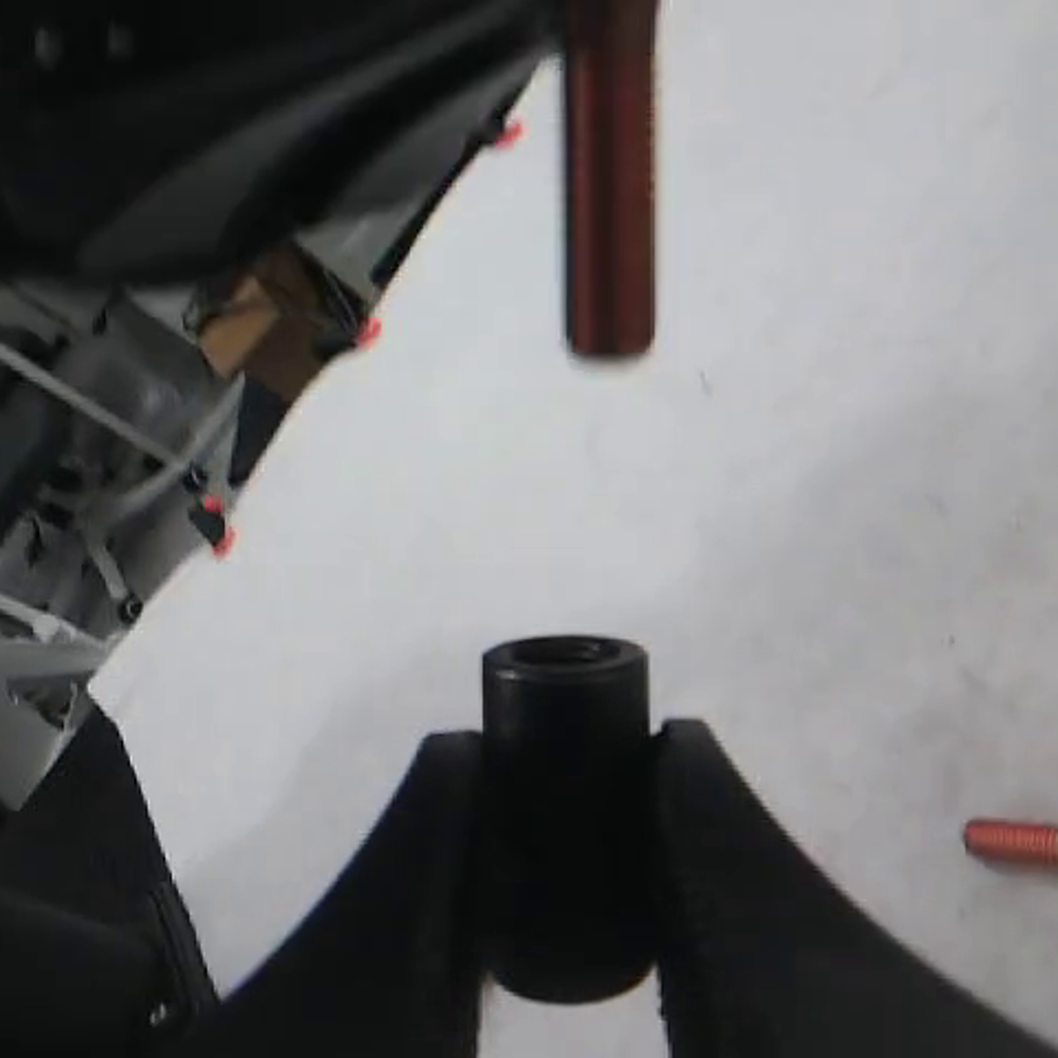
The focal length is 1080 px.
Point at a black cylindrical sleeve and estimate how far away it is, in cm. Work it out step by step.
Pixel: (569, 818)
Edge pixels: (565, 635), (568, 1001)
Span in the image = sqrt((568 - 565)^2 + (1001 - 635)^2) = 366 px
True span: about 3.7 cm
Distance = focal length * true span / span in the image = 1080 * 3.7 / 366 = 10.9 cm
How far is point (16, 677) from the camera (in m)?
1.051
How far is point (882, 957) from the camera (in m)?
0.074
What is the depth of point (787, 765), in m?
0.305
